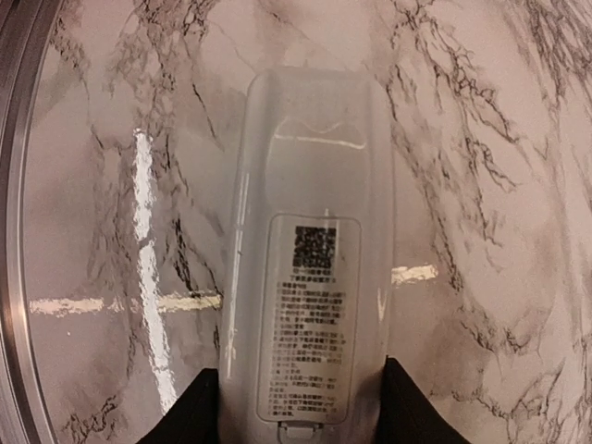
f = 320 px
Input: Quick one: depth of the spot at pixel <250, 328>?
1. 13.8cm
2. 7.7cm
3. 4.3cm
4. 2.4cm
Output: 2. 7.7cm
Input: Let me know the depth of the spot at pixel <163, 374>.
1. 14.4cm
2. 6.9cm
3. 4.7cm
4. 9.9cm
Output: 4. 9.9cm
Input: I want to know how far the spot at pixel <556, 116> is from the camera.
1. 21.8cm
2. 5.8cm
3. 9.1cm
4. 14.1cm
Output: 4. 14.1cm
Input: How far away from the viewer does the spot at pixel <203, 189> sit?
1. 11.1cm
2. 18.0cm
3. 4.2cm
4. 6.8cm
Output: 1. 11.1cm
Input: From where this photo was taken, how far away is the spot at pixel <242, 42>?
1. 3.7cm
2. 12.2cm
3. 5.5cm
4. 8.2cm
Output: 2. 12.2cm
